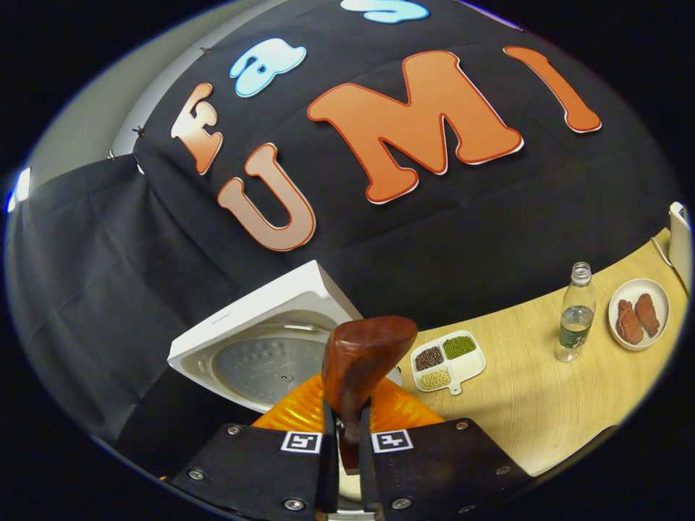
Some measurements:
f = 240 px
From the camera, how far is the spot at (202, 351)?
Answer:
Around 17.0cm.
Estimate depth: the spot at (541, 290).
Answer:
About 41.9cm.
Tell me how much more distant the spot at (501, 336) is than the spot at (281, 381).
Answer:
Looks like 19.8cm.
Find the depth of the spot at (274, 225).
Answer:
Maybe 58.6cm.
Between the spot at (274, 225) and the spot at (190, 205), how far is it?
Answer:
The distance is about 32.3cm.
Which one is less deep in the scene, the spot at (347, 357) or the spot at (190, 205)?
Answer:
The spot at (347, 357).
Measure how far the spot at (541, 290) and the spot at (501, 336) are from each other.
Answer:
That's roughly 17.6cm.
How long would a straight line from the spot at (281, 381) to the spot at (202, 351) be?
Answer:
About 9.0cm.
